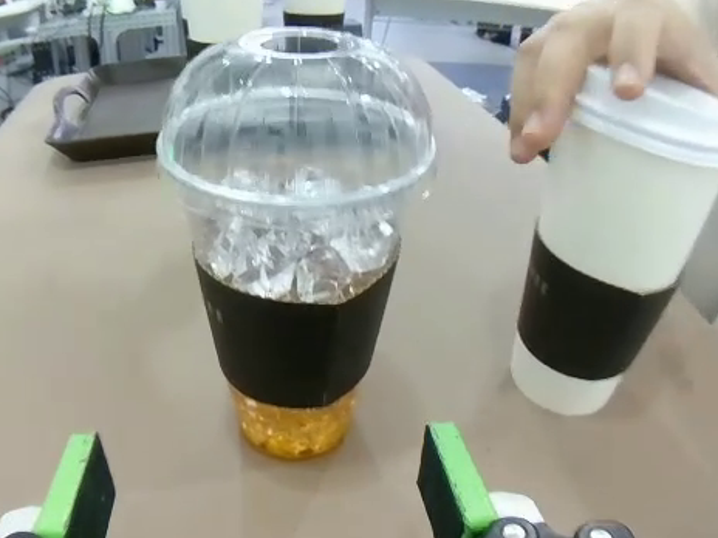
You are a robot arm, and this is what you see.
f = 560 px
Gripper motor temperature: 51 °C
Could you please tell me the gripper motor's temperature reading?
The gripper motor temperature is 51 °C.
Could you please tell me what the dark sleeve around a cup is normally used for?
It protects the hand from the heat or cold of the drink and gives a better grip.
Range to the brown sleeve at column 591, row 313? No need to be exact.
The distance between the lens and the brown sleeve at column 591, row 313 is 233 millimeters.
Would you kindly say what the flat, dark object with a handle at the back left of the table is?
A serving tray
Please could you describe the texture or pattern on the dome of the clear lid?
Ridged lines running down the dome
